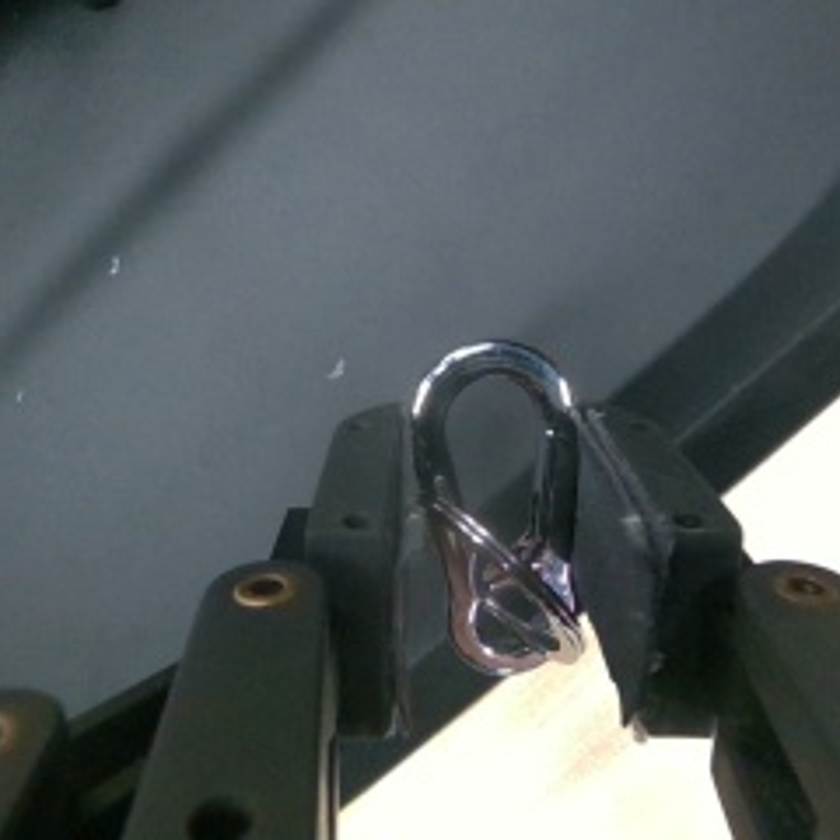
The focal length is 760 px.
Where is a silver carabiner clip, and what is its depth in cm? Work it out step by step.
Location: (516, 607)
Edge pixels: (491, 344), (501, 673)
Span in the image = sqrt((501 - 491)^2 + (673 - 344)^2) = 329 px
Real span ≈ 4.8 cm
Depth = focal length * real span / span in the image = 760 * 4.8 / 329 = 11.1 cm
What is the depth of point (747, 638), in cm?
6.9
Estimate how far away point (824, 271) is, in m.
0.15
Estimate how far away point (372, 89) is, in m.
0.14
